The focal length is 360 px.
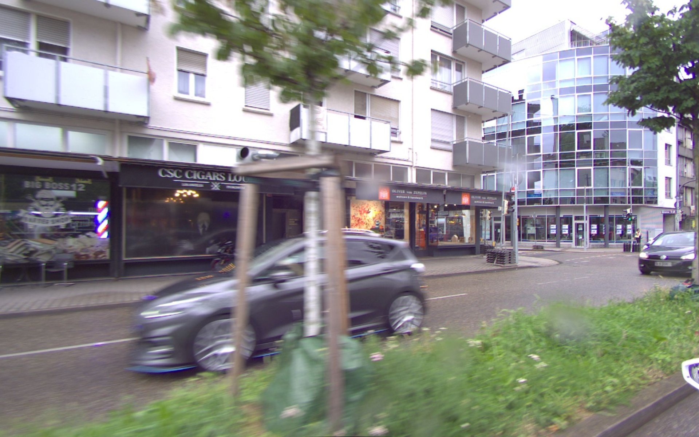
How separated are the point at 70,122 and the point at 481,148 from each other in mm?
16461

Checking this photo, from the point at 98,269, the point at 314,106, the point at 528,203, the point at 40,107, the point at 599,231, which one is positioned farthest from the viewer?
the point at 599,231

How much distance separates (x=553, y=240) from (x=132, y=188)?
32269mm

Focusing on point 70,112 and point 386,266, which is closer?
point 386,266

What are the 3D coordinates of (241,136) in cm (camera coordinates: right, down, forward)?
(-391, -288, 1260)

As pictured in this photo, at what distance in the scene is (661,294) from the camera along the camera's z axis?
5768 millimetres

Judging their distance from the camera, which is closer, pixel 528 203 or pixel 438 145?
pixel 438 145

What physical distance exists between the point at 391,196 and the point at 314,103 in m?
11.2

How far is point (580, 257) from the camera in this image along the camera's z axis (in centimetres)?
1879

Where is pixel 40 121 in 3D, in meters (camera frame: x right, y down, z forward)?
(-8.48, -2.61, 9.75)

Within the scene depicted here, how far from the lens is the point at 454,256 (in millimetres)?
17176

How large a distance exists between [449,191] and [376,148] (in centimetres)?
352

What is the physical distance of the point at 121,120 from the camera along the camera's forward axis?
35.1ft

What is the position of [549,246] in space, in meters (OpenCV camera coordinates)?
(15.77, 1.94, 28.58)

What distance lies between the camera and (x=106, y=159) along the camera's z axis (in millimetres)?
8731

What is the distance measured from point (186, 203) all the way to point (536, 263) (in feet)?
47.7

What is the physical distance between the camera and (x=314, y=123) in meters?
2.37

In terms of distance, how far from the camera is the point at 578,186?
35.0 meters

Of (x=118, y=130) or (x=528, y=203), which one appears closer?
(x=118, y=130)

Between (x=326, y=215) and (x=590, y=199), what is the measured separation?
34.6 metres

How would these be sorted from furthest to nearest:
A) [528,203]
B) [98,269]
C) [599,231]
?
[599,231] → [528,203] → [98,269]

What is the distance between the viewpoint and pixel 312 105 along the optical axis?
235 cm

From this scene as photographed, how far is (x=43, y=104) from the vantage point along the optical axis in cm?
954
